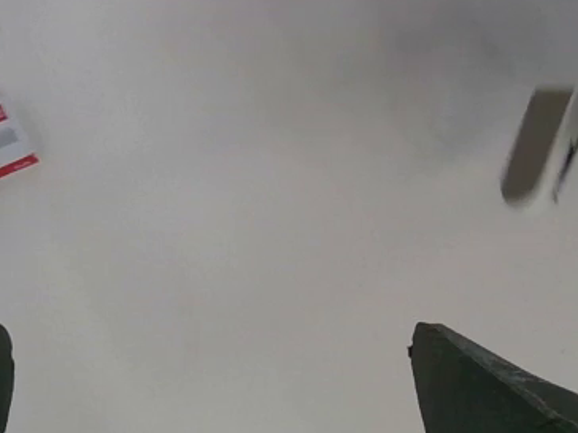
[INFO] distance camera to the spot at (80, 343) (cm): 34
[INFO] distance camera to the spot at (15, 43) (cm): 37
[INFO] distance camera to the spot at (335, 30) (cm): 41
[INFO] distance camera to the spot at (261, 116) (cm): 39
